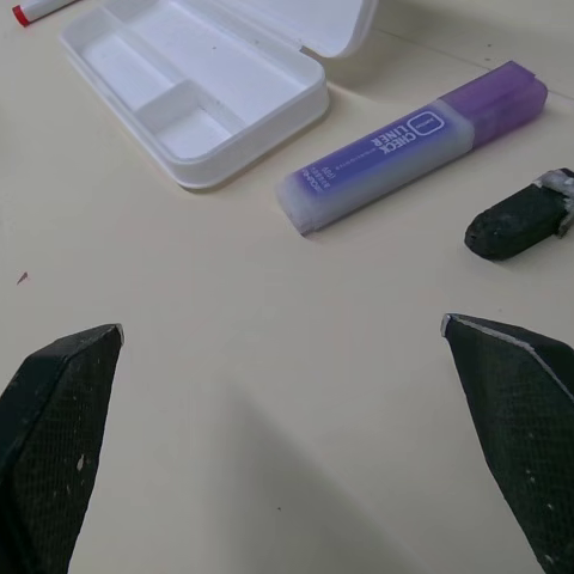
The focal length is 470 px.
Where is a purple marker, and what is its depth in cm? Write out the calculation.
Location: (499, 102)
Edges: (285, 212), (539, 81)
Size in the image = √((539 − 285)² + (212 − 81)²) = 286 px
Physical size ≈ 11.7 cm
Depth = focal length × physical size ÷ size in the image = 470 × 11.7 ÷ 286 = 19.2 cm
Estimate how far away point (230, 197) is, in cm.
22.5
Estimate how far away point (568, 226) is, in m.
0.164
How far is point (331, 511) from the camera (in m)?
0.133
